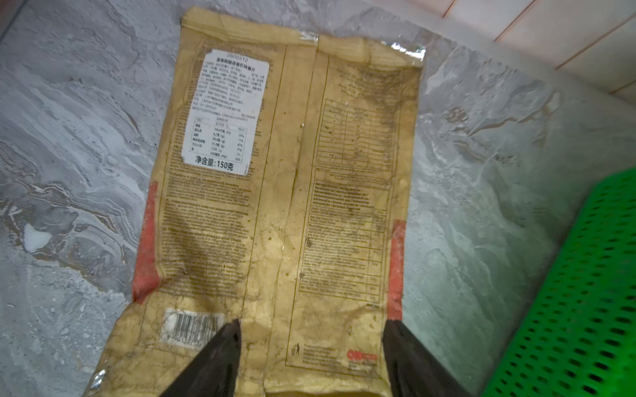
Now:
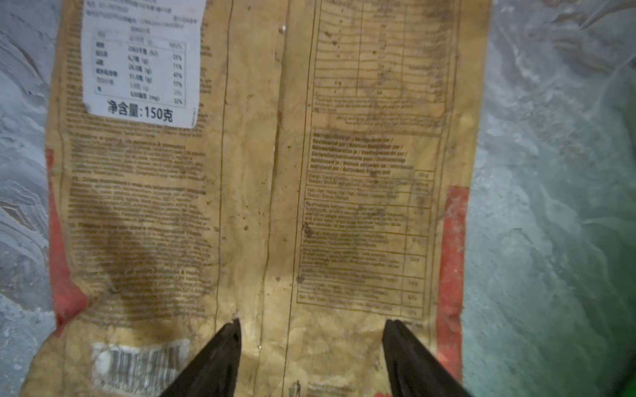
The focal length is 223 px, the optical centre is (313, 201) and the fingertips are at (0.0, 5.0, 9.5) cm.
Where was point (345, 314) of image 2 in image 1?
[331, 299]
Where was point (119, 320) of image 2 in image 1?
[187, 292]
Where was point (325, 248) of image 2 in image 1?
[319, 254]
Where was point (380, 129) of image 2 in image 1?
[355, 183]
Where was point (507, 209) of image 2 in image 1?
[431, 236]
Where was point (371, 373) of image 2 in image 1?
[346, 337]
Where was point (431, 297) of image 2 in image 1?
[384, 288]
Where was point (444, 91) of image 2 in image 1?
[391, 165]
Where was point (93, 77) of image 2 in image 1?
[190, 142]
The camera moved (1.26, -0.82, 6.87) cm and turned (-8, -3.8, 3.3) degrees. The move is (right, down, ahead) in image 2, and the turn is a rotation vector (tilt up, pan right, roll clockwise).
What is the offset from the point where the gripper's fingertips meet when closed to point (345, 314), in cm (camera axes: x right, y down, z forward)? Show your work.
Same point in image 1: (331, 299)
Lens distortion: small
Without the rotation = (331, 299) rotated by (8, 3.8, -3.3) degrees = (349, 263)
Disparity in y = 263 − 314 = -51 px
Pixels from centre = 263 − 201 = 62 px
Depth = (focal length × move down − pixels from centre × move ahead) ÷ disparity = (223 × (-0.82) − 62 × 6.87) ÷ (-51) = (-182.86 − 425.94) ÷ (-51) = -608.8 ÷ (-51) = 11.9 cm
Right of the camera ≈ 1.8 cm
Down from the camera ≈ 5.6 cm
From the fingertips = (right, down, depth) − fingertips = (1.8, 5.6, 11.9) − (0.0, 5.0, 9.5) = (1.8, 0.6, 2.4) cm
Between the fingers? no
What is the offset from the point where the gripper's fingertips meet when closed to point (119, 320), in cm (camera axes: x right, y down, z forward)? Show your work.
Same point in image 1: (187, 292)
Lens distortion: small
Without the rotation = (187, 292) rotated by (8, 3.8, -3.3) degrees = (215, 261)
Disparity in x = 215 − 119 = 96 px
Pixels from centre = 215 − 313 = -98 px
Depth = (focal length × move right − pixels from centre × move ahead) ÷ disparity = (223 × 1.26 − (-98) × 6.87) ÷ 96 = (280.98 − (-673.26)) ÷ 96 = 954.24 ÷ 96 = 9.9 cm
Right of the camera ≈ -8.7 cm
Down from the camera ≈ 5.0 cm
From the fingertips = (right, down, depth) − fingertips = (-8.7, 5.0, 9.9) − (0.0, 5.0, 9.5) = (-8.7, 0.0, 0.4) cm
Between the fingers? no
